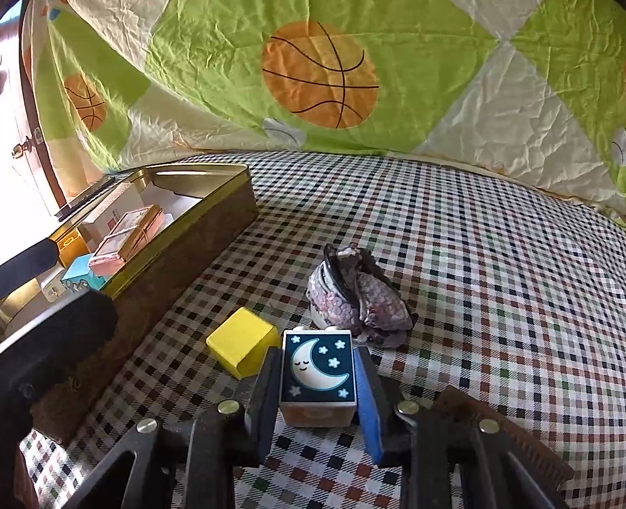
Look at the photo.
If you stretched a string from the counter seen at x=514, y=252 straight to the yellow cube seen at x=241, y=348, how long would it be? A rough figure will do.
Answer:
Approximately 246 mm
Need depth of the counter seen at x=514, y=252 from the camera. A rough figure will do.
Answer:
Approximately 210 mm
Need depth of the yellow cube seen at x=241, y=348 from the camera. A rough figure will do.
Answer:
Approximately 123 mm
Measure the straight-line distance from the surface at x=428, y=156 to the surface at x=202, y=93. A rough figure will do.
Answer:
Approximately 359 mm
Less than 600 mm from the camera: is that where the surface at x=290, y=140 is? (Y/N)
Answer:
Y
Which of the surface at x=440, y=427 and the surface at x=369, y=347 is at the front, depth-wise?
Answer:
The surface at x=440, y=427
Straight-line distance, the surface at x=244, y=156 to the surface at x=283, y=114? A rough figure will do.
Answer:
Approximately 103 mm
